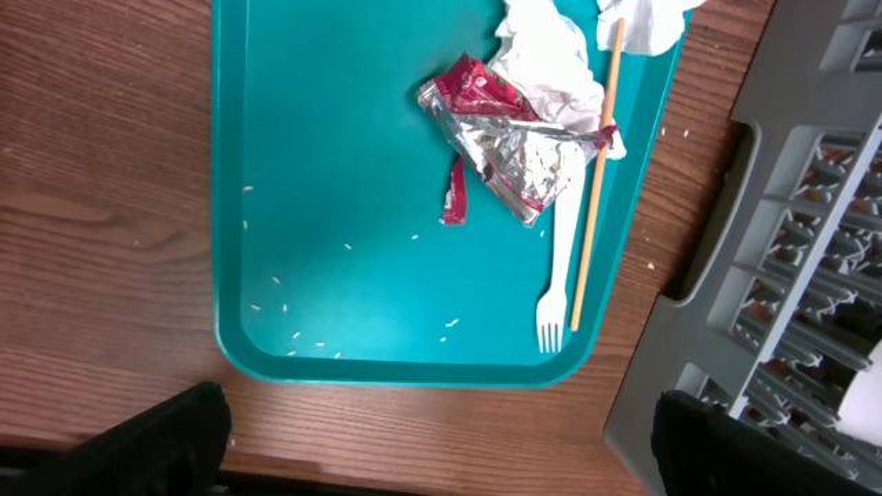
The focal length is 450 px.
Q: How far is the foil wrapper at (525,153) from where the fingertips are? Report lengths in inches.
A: Distance is 9.1 inches.
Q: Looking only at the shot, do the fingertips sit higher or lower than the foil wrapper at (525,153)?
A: The fingertips are lower in the shot.
